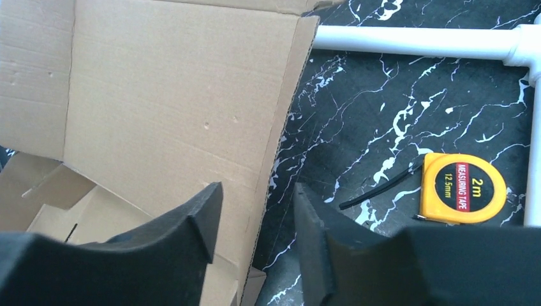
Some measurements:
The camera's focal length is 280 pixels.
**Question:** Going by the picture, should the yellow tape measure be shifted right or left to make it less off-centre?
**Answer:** left

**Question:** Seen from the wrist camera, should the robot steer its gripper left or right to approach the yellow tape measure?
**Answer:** right

